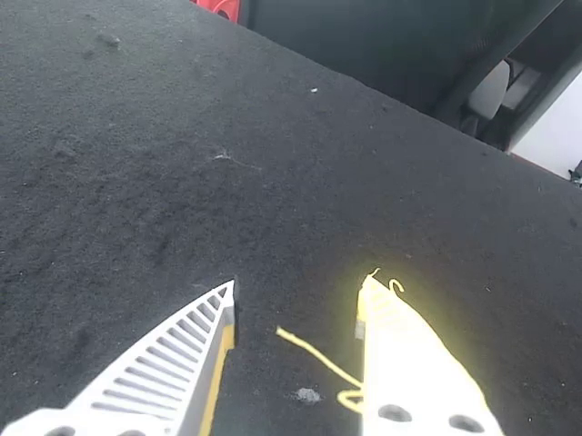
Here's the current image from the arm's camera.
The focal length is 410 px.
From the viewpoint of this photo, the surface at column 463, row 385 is 8 centimeters away.
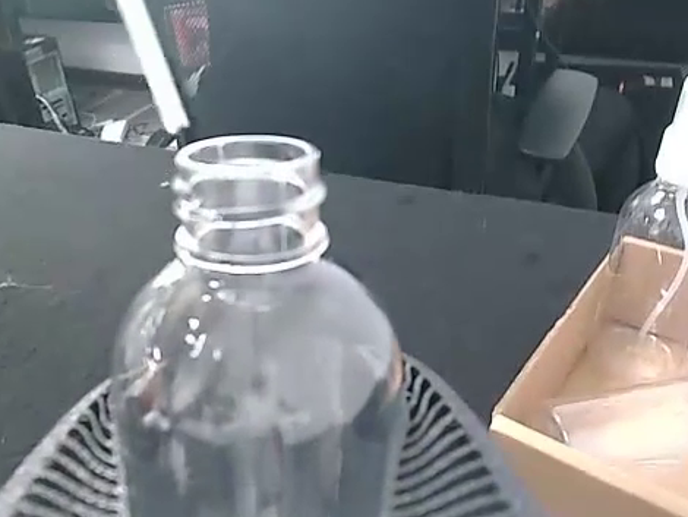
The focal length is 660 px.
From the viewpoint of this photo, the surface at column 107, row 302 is 41 centimeters away.
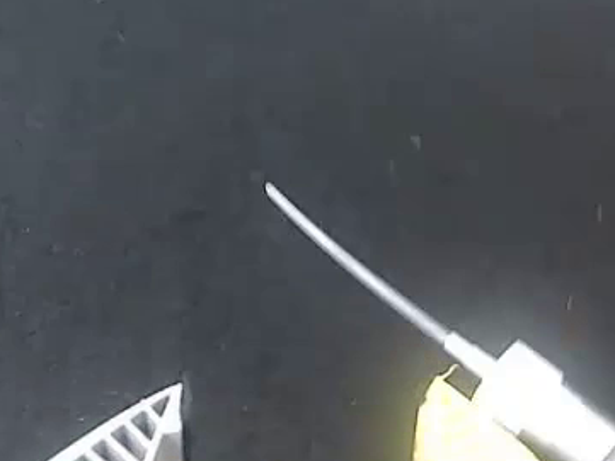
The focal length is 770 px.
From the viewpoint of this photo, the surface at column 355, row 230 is 30 centimeters away.
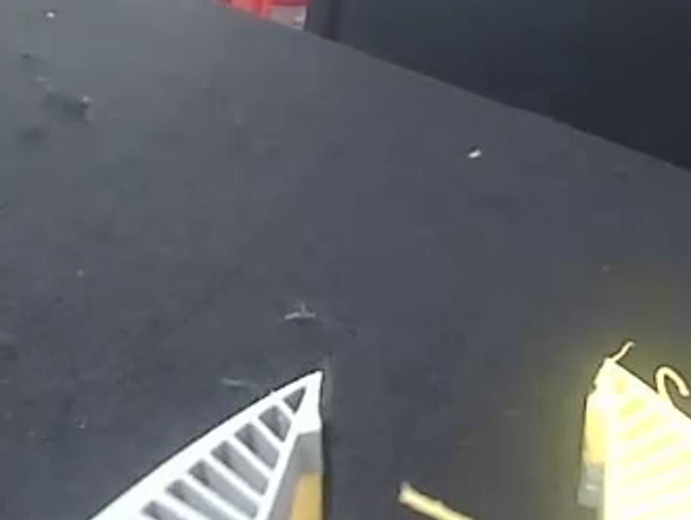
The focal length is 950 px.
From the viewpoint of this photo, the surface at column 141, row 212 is 44 centimeters away.
